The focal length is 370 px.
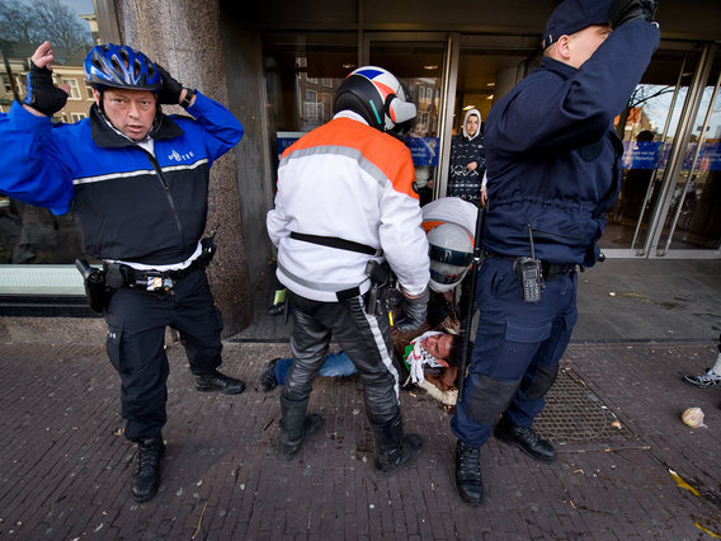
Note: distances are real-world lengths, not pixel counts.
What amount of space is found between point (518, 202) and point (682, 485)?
2.13m

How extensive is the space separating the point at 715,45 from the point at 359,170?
6997mm

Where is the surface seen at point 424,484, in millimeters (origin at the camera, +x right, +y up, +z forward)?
(399, -1327, 2274)

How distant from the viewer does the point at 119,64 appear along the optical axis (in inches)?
73.1

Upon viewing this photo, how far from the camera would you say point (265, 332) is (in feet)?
13.2

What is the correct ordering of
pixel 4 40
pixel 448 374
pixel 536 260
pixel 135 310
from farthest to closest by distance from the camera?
1. pixel 4 40
2. pixel 448 374
3. pixel 135 310
4. pixel 536 260

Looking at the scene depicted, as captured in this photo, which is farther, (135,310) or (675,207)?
(675,207)

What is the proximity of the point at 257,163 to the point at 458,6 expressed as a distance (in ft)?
11.8

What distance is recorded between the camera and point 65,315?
378 cm

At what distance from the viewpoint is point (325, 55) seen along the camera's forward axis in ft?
18.2

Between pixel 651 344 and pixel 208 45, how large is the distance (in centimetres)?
519

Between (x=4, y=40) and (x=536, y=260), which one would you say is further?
(x=4, y=40)

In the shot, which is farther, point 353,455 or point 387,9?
point 387,9

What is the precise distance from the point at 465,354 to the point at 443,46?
5.00 metres

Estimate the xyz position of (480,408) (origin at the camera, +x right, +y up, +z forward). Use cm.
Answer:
(67, -77, 205)

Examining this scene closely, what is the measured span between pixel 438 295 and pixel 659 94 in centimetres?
561

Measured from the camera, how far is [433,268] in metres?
2.18

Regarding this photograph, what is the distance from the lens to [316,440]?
8.53ft

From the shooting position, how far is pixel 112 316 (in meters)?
2.12

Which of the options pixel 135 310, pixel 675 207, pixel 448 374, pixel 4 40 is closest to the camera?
pixel 135 310

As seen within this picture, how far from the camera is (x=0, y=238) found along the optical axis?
416cm

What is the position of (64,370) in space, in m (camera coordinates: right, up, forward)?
(-2.73, -0.92, 3.42)

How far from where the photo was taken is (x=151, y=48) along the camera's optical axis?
3.10 metres
